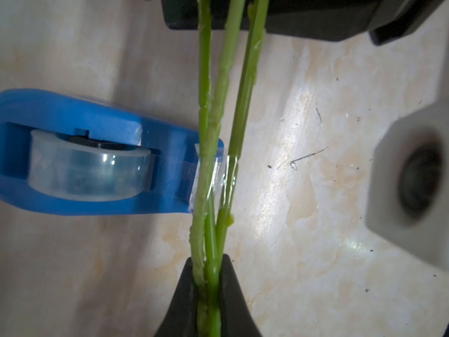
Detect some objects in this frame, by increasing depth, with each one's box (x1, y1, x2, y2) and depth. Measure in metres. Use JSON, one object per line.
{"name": "clear tape roll", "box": [28, 129, 151, 202], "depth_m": 0.076}
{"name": "black plastic object", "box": [67, 135, 128, 151], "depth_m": 0.086}

